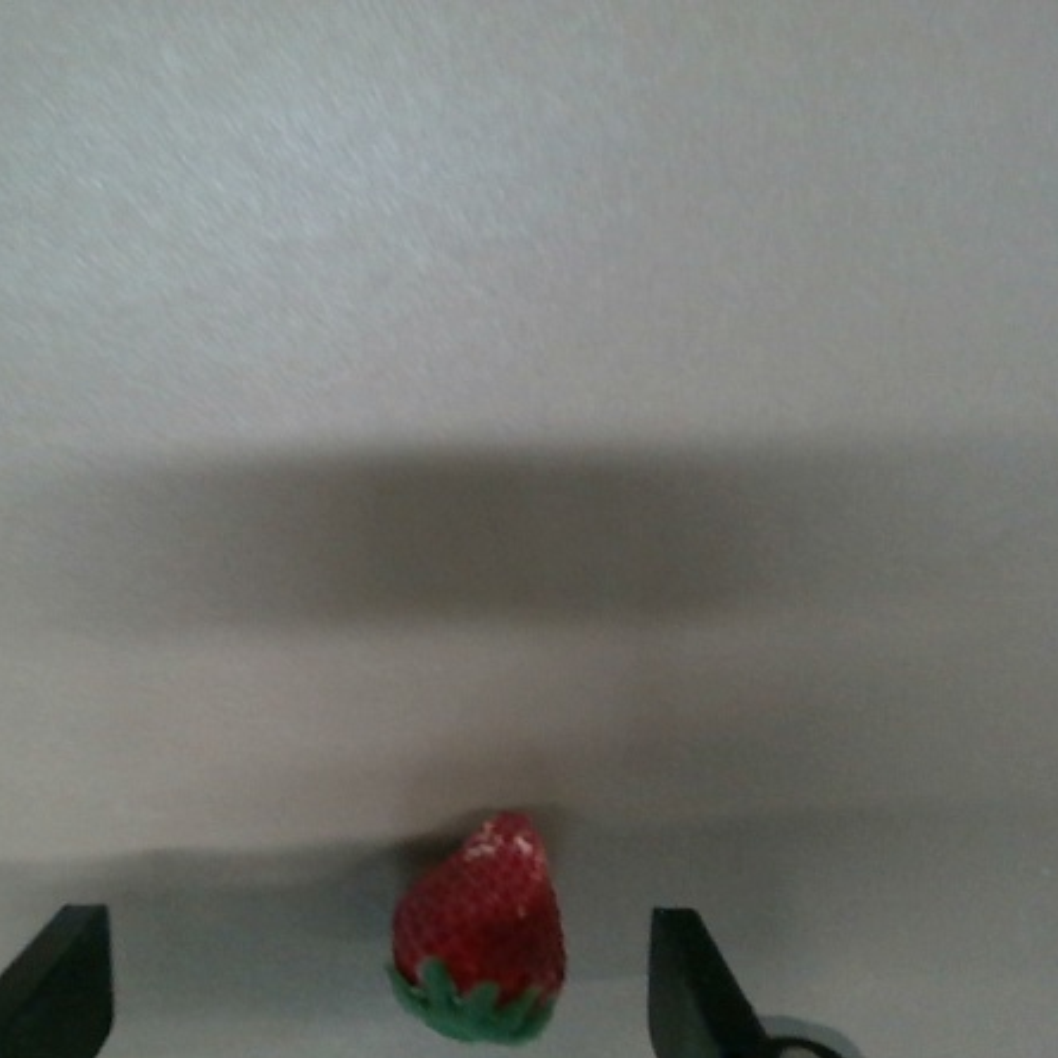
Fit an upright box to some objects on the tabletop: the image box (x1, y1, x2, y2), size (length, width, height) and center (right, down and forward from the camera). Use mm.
red strawberry: [390, 813, 566, 1044], [30, 28, 25], [-9, 67, 155] mm

